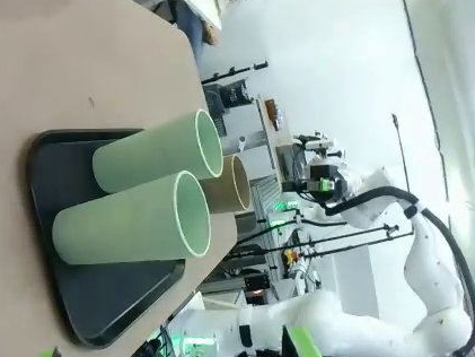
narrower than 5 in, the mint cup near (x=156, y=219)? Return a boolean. True
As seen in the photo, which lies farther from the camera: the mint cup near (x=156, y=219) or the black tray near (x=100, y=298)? The black tray.
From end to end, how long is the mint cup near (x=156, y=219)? 16.8 cm.
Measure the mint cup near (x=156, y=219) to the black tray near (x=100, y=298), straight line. 17.1 cm.
